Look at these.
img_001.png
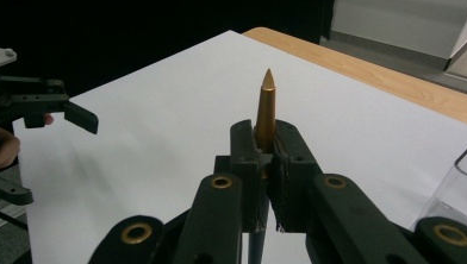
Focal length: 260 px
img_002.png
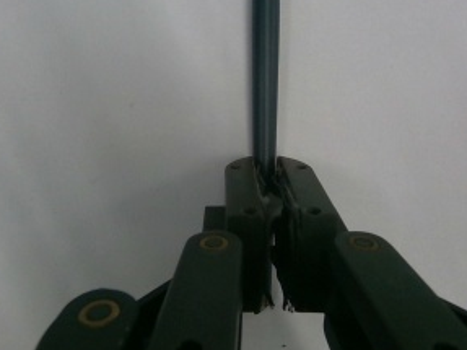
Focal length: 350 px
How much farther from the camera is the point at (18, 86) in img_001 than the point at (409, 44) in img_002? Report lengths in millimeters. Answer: 168 millimetres
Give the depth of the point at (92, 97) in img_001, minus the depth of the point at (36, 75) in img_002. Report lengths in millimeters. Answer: 392 millimetres
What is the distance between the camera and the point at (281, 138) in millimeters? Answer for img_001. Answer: about 93 millimetres
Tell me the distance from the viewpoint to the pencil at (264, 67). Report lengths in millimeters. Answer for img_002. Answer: about 106 millimetres
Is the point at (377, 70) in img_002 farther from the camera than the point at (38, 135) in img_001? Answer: no
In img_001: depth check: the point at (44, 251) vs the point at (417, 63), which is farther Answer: the point at (417, 63)
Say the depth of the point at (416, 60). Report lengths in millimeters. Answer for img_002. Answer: about 109 millimetres
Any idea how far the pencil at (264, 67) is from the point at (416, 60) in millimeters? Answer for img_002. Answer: about 47 millimetres
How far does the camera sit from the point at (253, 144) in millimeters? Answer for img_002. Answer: about 106 millimetres
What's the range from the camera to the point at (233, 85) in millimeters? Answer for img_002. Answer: about 107 millimetres
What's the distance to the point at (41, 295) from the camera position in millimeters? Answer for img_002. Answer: about 109 millimetres
